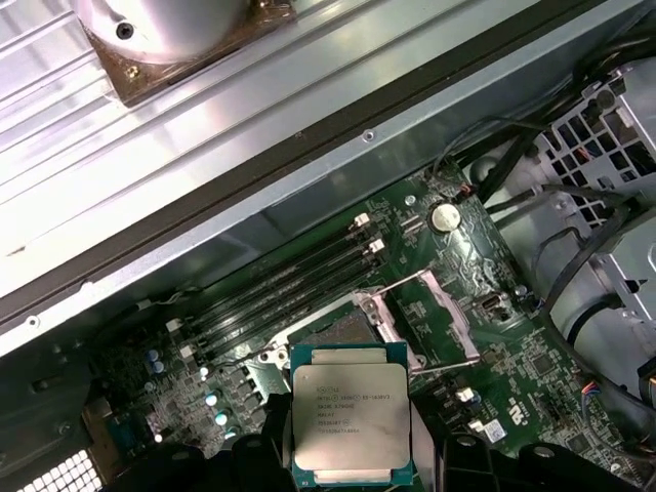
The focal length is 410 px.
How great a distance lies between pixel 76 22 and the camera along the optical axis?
330 millimetres

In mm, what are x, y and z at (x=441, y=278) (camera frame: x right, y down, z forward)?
(81, 19, 290)

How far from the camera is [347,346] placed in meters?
0.160

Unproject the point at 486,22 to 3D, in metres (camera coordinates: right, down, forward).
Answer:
(0.126, -0.182, 0.319)

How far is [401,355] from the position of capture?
158 mm

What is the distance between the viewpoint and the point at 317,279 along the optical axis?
0.290 metres

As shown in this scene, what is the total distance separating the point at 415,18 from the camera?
32.1 centimetres

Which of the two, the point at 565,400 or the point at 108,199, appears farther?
the point at 108,199

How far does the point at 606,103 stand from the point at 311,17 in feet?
0.730

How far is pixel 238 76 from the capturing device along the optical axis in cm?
32.4

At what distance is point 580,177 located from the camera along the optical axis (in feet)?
0.912

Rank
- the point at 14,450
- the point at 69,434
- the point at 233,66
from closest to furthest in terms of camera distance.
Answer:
the point at 14,450, the point at 69,434, the point at 233,66

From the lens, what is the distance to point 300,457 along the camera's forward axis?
0.146 metres

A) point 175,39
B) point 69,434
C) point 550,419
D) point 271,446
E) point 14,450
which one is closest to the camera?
point 271,446

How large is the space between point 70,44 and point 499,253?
0.379 m

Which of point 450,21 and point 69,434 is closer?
point 69,434

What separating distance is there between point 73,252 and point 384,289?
0.799 feet

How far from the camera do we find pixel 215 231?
14.7 centimetres

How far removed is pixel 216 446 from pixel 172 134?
23.8cm

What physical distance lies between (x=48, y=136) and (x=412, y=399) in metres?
0.347

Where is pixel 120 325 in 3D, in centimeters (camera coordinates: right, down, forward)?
(-13.5, 4.8, 26.3)

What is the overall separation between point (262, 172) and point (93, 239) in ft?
0.770

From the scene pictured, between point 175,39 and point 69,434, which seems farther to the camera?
point 175,39
